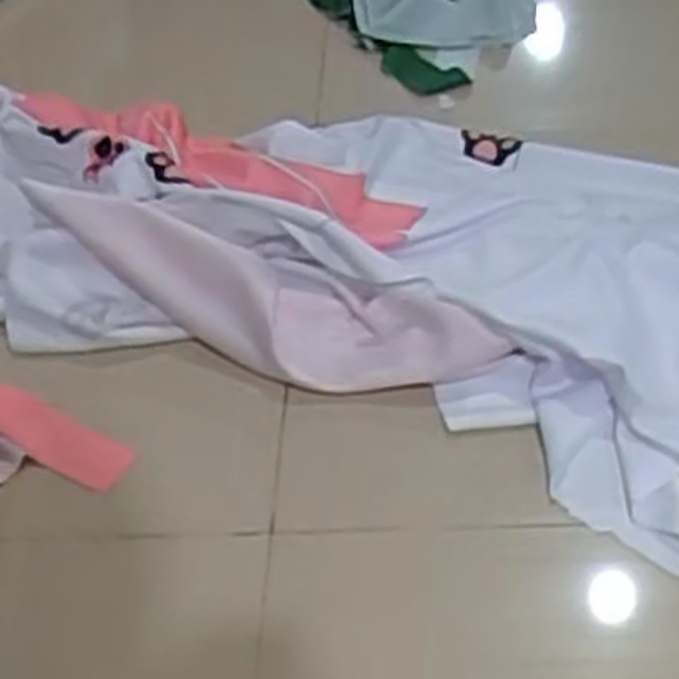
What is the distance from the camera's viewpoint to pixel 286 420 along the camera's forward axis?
60.4 cm

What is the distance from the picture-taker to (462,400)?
1.934 ft

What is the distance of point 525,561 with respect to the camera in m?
0.525

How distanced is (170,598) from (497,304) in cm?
22.1

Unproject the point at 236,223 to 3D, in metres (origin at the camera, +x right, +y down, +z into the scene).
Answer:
(-0.055, -0.062, 0.629)

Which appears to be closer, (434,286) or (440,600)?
(440,600)

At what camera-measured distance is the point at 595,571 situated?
51.6 cm

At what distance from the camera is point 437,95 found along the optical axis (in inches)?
31.32

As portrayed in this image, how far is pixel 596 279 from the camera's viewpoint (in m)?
0.602

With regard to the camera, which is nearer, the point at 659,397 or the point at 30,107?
the point at 659,397

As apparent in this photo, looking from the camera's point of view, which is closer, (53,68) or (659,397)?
(659,397)

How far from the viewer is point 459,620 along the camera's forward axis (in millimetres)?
513

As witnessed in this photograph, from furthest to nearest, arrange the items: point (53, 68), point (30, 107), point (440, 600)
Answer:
1. point (53, 68)
2. point (30, 107)
3. point (440, 600)

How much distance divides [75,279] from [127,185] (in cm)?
7.0

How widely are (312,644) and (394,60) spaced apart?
449mm

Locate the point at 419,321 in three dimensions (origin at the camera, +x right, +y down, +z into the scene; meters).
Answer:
(0.042, -0.010, 0.602)

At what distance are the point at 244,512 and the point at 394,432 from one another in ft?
0.287

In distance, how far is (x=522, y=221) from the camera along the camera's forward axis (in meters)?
0.638

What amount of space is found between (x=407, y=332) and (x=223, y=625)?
18.1cm

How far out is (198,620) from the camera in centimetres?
53.2

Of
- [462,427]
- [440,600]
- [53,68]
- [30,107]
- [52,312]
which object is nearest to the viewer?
[440,600]

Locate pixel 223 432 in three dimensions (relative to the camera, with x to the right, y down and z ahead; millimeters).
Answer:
(-61, 49, 603)

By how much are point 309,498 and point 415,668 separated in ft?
0.345
